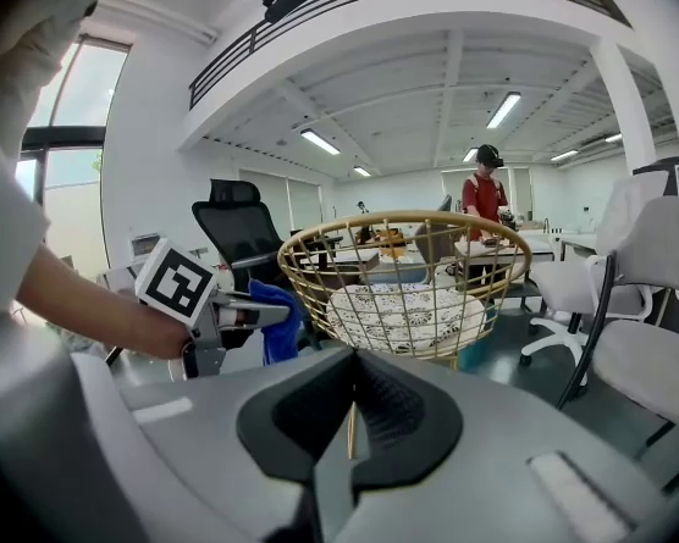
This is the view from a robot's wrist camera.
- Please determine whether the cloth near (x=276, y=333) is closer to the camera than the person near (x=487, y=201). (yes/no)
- yes
